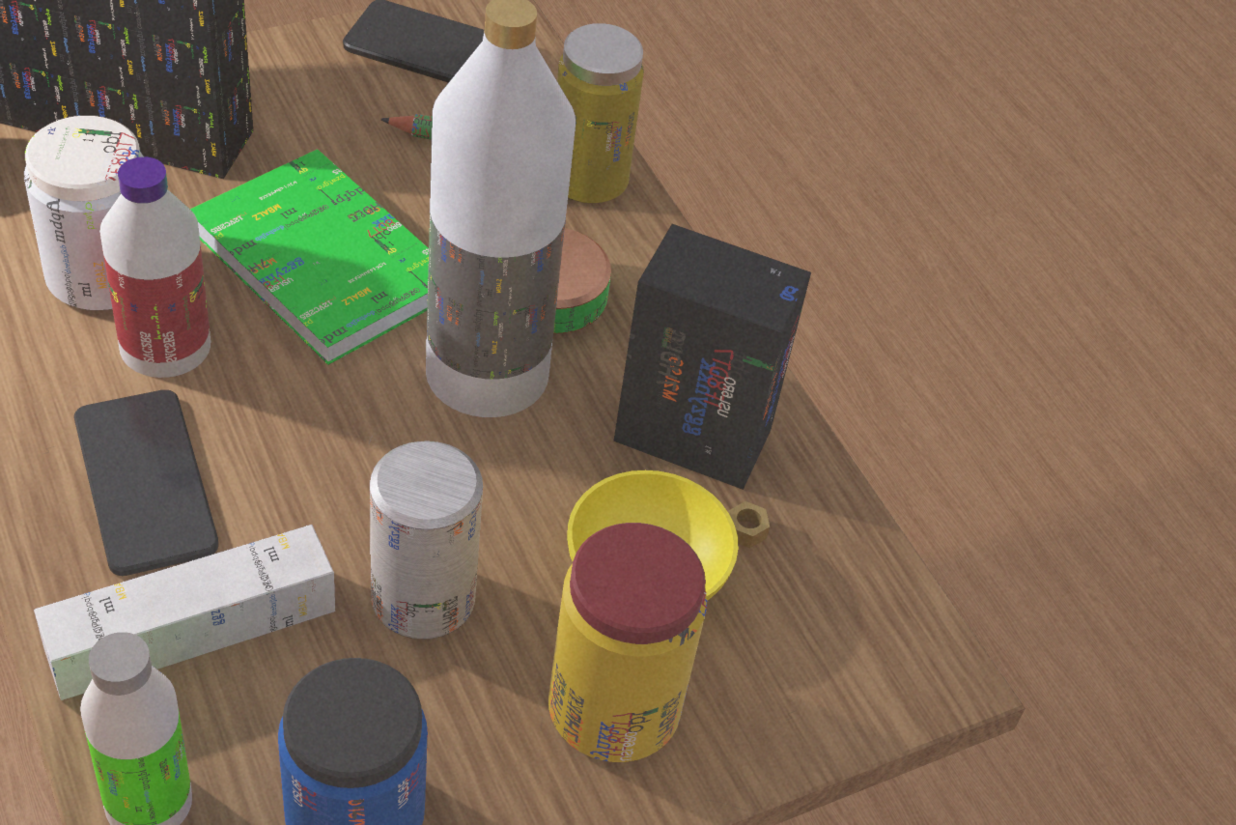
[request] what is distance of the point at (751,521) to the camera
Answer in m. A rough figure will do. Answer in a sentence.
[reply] The range from the camera to the point at (751,521) is 1.2 m.
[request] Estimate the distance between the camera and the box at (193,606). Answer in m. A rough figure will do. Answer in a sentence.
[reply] The camera is separated from the box at (193,606) by 1.0 m.
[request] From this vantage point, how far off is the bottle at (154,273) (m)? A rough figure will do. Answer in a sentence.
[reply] From the lens, the bottle at (154,273) is about 1.1 m away.
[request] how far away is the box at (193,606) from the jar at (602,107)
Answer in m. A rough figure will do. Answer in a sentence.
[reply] The Euclidean distance from the jar at (602,107) to the box at (193,606) measures 0.5 m.
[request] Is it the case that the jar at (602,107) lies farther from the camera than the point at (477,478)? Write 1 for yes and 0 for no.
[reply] 1
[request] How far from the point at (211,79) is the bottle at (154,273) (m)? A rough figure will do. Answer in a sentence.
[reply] The bottle at (154,273) and the point at (211,79) are 0.2 m apart.
